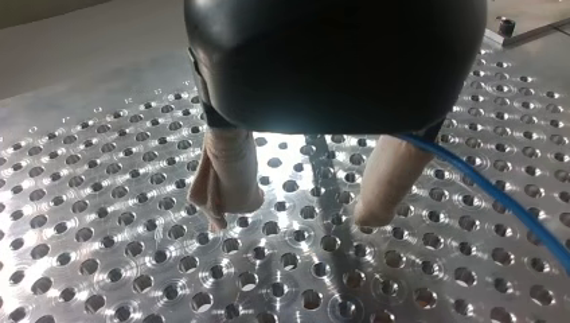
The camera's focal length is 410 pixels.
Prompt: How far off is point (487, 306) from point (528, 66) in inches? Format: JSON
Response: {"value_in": 7.2}

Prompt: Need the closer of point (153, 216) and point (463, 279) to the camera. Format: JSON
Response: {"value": "point (463, 279)"}

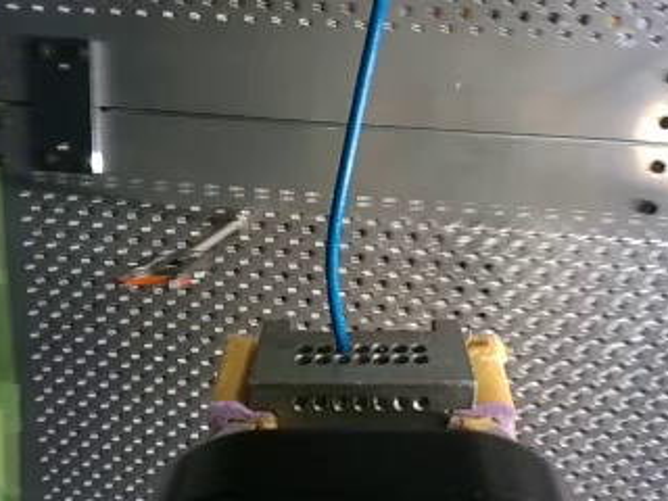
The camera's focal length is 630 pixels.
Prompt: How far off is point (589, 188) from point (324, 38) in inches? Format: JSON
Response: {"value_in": 8.6}

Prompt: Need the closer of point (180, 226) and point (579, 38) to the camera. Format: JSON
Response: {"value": "point (579, 38)"}

